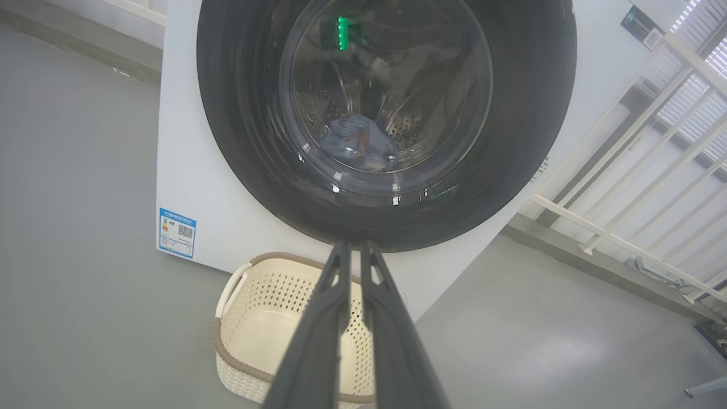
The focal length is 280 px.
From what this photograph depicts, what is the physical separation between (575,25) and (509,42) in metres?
0.07

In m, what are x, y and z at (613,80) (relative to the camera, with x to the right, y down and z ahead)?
(0.345, -0.193, 0.365)

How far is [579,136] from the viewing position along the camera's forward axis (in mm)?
409

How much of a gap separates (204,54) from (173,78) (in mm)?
80

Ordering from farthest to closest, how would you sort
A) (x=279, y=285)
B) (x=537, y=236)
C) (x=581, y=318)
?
1. (x=537, y=236)
2. (x=581, y=318)
3. (x=279, y=285)

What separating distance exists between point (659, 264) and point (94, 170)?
8.278 feet

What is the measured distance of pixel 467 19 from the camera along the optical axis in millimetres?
334

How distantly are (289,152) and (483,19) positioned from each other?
0.31 metres

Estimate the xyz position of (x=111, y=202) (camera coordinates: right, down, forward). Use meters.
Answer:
(-0.584, -0.039, 0.618)

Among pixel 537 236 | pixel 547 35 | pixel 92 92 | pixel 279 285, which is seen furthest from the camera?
pixel 537 236

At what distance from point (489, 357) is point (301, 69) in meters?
0.83

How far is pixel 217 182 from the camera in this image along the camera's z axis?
1.523 ft

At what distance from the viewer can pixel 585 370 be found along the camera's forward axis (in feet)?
2.93

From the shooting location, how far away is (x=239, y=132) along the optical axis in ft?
1.27

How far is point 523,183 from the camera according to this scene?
41.3cm

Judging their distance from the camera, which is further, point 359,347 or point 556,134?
point 359,347

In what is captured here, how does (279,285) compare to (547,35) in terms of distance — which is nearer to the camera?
(547,35)

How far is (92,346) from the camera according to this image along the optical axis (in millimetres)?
404

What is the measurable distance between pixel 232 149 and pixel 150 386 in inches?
14.86

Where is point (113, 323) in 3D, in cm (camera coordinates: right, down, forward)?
(-41.7, 17.4, 44.2)

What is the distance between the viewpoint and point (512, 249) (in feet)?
4.67

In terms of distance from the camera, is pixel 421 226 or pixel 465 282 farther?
pixel 465 282

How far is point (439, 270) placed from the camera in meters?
0.57
